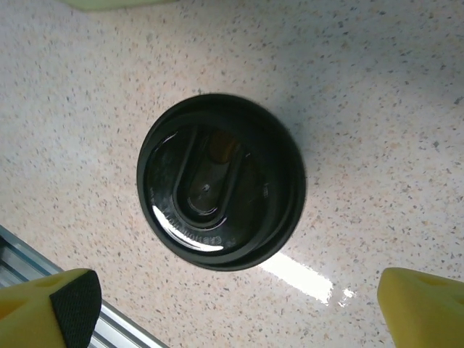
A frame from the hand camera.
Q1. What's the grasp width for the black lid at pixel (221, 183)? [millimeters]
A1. It measures about 82 millimeters.

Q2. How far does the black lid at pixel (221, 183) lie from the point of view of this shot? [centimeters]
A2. I'd say 12.8 centimeters.

